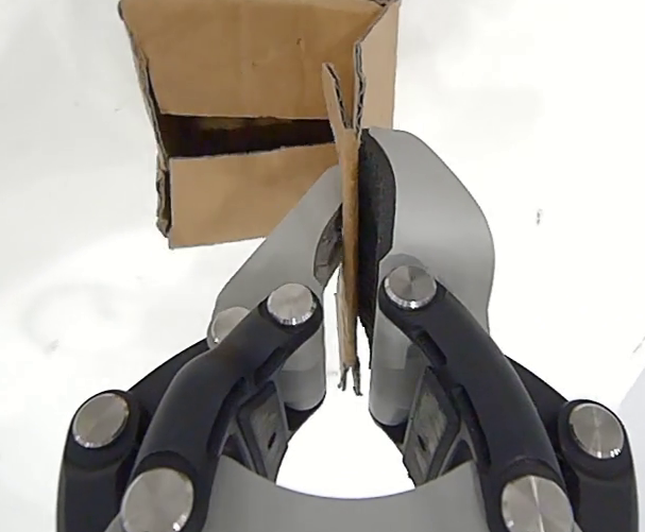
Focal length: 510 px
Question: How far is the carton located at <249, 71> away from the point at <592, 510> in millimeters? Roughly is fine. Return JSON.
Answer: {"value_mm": 131}

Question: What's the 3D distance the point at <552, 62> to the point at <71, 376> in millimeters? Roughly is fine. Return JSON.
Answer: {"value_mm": 312}

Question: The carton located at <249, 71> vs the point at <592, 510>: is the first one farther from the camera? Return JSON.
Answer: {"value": true}

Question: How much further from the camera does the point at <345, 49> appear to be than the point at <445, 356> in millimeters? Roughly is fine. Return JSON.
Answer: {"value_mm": 58}

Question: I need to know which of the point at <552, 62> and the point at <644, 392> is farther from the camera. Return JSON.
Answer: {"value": "point at <644, 392>"}

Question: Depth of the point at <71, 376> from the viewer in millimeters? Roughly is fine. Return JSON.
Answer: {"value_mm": 316}

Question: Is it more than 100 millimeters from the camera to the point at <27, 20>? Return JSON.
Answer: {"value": true}

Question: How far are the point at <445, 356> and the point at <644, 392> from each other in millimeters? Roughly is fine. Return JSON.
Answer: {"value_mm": 1747}

